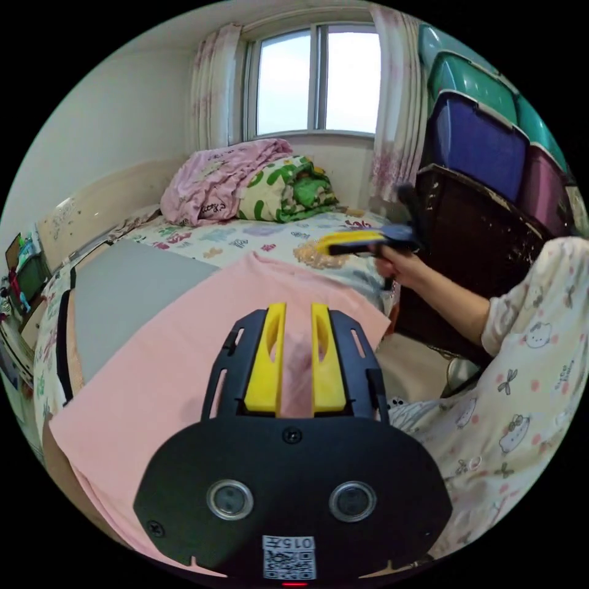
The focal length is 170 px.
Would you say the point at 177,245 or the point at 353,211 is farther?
the point at 353,211

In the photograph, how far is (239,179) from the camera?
1.123m

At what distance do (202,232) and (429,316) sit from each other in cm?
181.0

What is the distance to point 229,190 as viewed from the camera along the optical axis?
43.14 inches

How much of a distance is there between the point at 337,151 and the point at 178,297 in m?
1.976

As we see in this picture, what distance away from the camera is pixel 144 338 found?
1.162ft

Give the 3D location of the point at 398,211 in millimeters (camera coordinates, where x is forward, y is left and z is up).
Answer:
(1419, -1029, 894)

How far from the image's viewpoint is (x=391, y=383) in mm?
1074

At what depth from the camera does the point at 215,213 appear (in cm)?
112.9

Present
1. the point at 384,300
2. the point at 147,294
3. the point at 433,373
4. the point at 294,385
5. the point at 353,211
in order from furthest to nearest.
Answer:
the point at 353,211 > the point at 433,373 > the point at 384,300 > the point at 147,294 > the point at 294,385

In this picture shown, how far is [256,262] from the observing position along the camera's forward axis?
0.617 metres

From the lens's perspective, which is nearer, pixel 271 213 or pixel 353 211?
pixel 271 213

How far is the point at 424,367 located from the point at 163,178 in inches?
164.99

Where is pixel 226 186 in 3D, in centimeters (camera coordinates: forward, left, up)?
(109.3, 54.0, 87.8)

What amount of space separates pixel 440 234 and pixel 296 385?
3.306 ft

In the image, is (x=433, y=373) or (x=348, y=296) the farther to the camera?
(x=433, y=373)

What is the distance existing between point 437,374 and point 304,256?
4.792 feet

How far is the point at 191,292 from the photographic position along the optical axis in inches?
19.44

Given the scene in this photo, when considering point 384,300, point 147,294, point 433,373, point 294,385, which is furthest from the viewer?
point 433,373

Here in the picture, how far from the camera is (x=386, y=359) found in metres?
1.219

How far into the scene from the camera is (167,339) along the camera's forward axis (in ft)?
1.180

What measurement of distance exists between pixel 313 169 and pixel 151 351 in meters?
1.775

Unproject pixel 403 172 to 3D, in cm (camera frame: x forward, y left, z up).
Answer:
(102.9, -89.5, 106.9)
